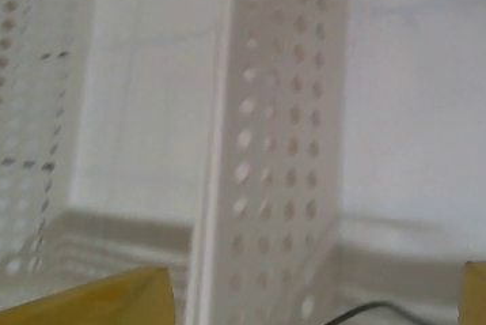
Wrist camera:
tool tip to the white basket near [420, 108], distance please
About 0.173 m
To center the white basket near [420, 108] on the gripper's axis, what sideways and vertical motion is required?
Right 0.053 m; down 0.047 m
